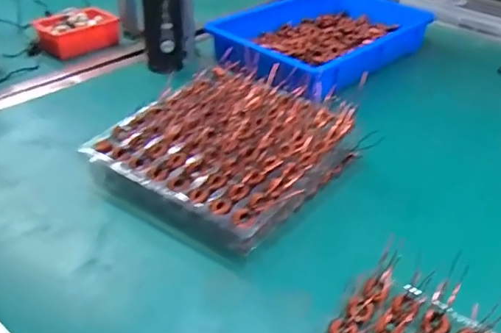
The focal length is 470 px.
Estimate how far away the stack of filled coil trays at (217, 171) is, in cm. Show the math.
Edges: (79, 151), (354, 109)
Real size ~ 39.2 cm
Size in the image = sqrt((354 - 79)**2 + (151 - 109)**2) = 278 px
Depth = focal length * real size / size in the image = 470 * 39.2 / 278 = 66.3 cm
